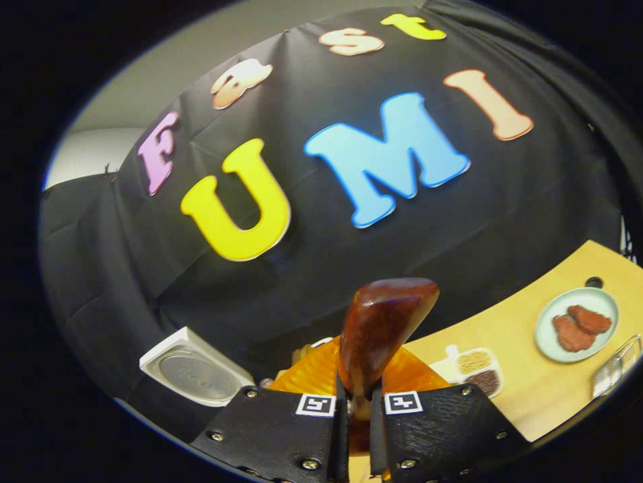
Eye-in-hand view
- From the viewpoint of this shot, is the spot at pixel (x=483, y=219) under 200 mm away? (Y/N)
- N
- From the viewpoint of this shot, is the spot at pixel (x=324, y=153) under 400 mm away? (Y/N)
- N
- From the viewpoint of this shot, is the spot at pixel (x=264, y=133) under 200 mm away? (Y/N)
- N
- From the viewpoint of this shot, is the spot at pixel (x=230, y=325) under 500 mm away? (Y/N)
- N
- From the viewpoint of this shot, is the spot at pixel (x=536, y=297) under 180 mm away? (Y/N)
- N
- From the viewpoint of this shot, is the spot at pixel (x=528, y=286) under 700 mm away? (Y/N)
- Y
